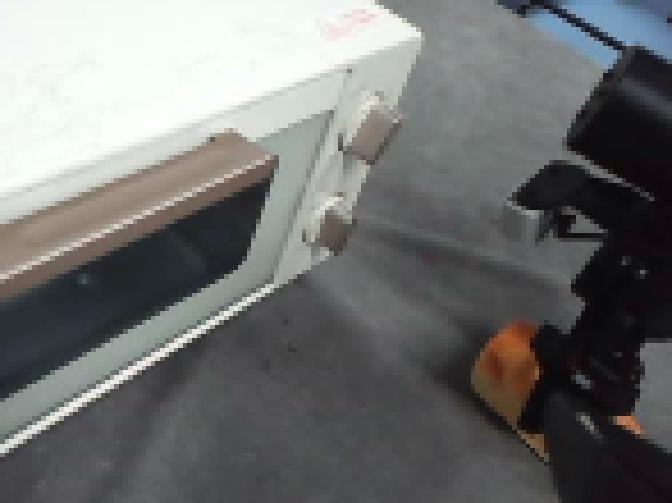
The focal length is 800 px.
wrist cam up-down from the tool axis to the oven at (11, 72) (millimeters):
up by 17
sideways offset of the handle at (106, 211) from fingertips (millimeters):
left by 62
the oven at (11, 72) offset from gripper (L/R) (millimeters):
left by 106
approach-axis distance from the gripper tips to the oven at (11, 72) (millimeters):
221
